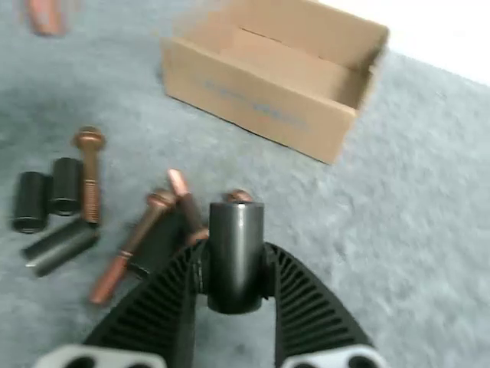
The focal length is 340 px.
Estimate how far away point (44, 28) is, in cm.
33.3
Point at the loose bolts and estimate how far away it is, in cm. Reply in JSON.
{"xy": [89, 172], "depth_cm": 22.2}
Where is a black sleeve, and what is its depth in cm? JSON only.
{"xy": [236, 238], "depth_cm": 11.7}
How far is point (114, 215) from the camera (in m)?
0.215
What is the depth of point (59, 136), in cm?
24.9
